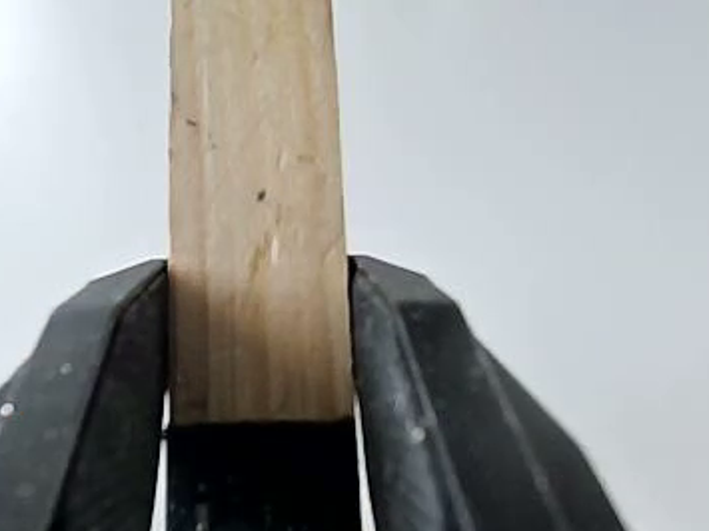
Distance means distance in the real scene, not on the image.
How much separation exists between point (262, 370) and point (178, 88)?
49mm

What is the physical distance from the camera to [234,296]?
0.093 meters

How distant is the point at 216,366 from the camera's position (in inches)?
3.57

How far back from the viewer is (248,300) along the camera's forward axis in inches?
3.66

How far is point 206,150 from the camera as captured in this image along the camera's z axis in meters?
0.097

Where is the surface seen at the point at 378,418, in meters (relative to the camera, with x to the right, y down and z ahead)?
(0.003, 0.019, 0.079)

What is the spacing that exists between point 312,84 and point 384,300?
0.042 metres

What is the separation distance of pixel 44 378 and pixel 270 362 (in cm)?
3.5

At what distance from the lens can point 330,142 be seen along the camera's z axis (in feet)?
0.326

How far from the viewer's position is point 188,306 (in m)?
0.092

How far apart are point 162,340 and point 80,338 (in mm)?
20

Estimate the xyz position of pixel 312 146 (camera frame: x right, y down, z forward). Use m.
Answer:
(-0.007, -0.020, 0.099)

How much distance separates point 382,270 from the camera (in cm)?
9.3

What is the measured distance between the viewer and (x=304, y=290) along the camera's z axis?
94mm

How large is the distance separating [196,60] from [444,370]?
0.067 m

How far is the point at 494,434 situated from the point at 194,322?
0.048 meters

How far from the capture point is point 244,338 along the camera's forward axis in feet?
0.301

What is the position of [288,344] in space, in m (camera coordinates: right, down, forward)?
(-0.010, 0.012, 0.092)
